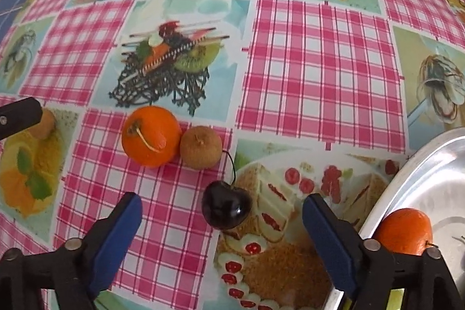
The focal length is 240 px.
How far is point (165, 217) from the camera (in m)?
0.142
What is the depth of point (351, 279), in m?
0.058
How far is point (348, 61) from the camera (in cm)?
15.9
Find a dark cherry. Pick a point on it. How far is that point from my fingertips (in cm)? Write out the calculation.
Where the fingertips would meet: pixel (222, 195), depth ≈ 12.9 cm
Dark cherry: pixel (226, 204), depth ≈ 12.0 cm
Forward = object depth − fingertip depth = 12.0 − 12.9 = -0.9 cm
Right of the fingertips ≈ 0.2 cm
Down from the fingertips ≈ 0.3 cm
Total distance = √(forward² + right² + down²) = √((-0.9)² + 0.2² + 0.3²) = 1.0 cm
